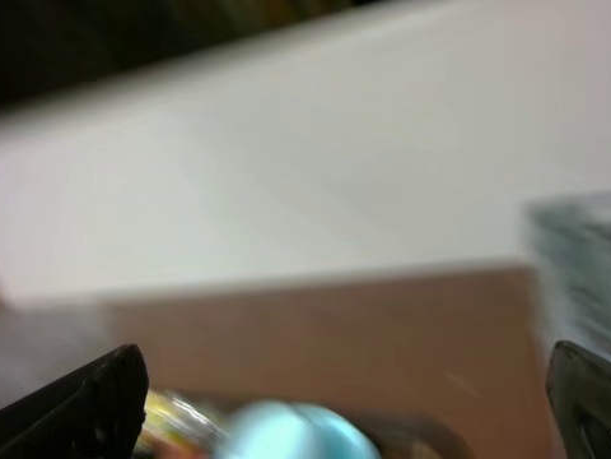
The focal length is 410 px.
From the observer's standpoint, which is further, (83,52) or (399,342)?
(83,52)

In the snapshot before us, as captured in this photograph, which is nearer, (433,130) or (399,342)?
(399,342)

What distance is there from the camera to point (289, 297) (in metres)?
0.639

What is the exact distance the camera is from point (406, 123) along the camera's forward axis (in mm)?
567

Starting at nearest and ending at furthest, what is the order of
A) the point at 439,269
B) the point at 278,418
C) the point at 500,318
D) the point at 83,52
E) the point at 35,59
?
the point at 278,418, the point at 500,318, the point at 439,269, the point at 83,52, the point at 35,59

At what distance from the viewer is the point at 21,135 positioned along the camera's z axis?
2.639ft

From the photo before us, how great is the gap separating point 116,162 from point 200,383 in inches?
17.63

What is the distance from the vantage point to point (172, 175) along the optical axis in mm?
722

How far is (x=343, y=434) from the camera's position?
30.6cm

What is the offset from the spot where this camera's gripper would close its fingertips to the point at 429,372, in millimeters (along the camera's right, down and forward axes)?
(117, 109, 310)

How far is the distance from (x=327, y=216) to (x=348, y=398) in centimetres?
31.2

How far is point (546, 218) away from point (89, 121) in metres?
0.744

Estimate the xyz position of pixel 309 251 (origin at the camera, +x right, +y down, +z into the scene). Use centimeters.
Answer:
(0.9, 3.7, 68.5)

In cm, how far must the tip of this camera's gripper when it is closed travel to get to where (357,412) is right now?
31.2

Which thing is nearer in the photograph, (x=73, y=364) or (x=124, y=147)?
(x=73, y=364)

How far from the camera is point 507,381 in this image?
367 millimetres

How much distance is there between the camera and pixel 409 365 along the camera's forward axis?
423mm

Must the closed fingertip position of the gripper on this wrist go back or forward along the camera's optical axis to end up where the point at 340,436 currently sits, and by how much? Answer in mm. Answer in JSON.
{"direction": "forward", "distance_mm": 211}

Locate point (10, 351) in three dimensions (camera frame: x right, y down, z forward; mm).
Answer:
(-447, 185, 661)

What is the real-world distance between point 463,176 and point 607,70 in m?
0.209

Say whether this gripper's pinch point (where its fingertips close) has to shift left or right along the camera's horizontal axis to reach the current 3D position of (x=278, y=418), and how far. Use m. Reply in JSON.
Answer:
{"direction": "left", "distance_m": 0.025}

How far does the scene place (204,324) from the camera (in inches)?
24.69

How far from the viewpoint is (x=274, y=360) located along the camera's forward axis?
1.627 ft

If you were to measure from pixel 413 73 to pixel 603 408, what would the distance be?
1.764ft

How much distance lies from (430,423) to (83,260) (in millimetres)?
762

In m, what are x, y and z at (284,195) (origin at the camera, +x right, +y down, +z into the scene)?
(-0.032, -0.054, 0.665)

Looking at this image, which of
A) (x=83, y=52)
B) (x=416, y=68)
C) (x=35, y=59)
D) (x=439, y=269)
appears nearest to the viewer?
(x=416, y=68)
